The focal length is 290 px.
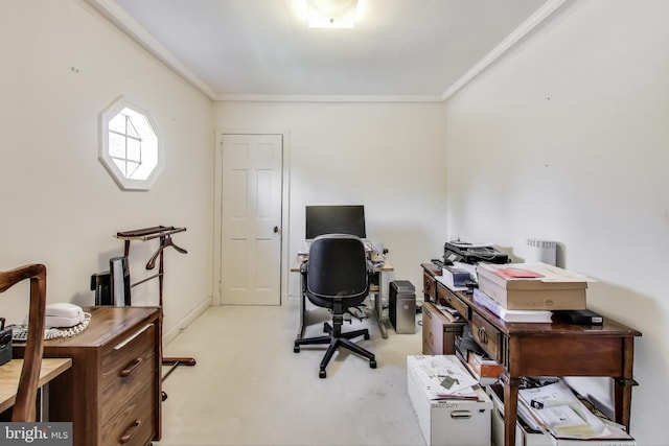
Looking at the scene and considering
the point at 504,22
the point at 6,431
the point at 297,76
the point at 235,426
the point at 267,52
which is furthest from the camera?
the point at 297,76

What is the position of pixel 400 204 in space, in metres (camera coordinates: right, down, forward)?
(0.82, -0.23, 3.59)

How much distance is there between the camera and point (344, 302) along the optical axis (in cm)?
230

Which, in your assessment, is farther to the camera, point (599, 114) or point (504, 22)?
point (504, 22)

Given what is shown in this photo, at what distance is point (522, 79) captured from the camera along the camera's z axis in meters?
2.17

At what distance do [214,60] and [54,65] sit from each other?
130cm

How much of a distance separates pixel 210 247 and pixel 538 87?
3527 mm

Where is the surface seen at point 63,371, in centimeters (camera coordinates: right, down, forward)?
(-98, 54, 105)

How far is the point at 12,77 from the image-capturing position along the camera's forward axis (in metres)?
1.36

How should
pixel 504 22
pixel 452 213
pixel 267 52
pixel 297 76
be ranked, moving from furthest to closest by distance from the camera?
pixel 452 213 → pixel 297 76 → pixel 267 52 → pixel 504 22

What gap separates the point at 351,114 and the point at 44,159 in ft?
9.30

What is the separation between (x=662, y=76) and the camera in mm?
1273

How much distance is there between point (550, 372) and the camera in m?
1.29

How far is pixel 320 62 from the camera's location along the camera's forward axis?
104 inches

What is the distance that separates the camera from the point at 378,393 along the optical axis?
6.53 ft

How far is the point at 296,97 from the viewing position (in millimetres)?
3473

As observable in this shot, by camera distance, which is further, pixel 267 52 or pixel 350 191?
pixel 350 191

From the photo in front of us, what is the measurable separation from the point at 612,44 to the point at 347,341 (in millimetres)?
2523

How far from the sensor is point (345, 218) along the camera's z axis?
10.5ft

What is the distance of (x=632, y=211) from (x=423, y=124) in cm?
248

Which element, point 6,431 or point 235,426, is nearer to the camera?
point 6,431

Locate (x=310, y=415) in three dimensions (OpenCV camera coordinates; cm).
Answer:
(-14, 118, 179)

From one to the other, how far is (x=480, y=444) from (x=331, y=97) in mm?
3385
